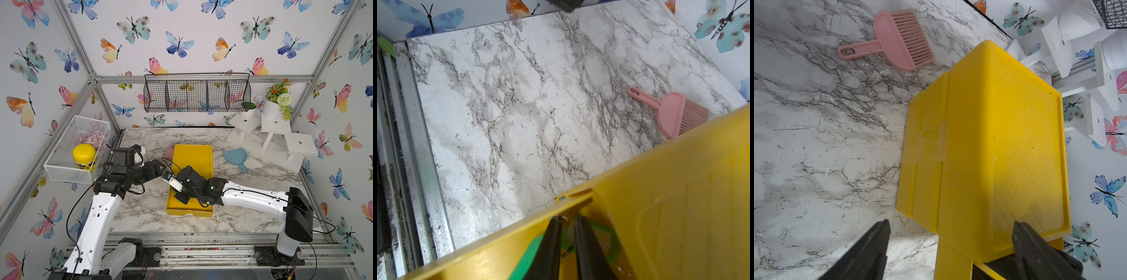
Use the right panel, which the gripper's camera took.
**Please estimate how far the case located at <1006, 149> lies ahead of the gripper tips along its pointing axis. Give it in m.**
0.084 m more.

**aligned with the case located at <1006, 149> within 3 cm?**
No.

